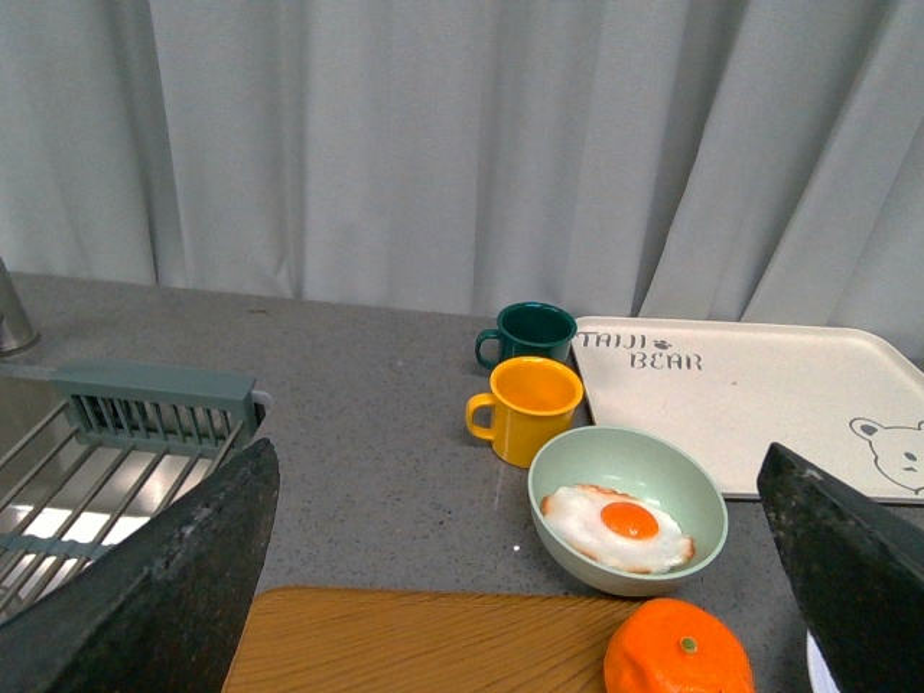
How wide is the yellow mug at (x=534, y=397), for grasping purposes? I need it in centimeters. approximately 9 centimeters
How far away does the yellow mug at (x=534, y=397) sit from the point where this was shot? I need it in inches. approximately 20 inches
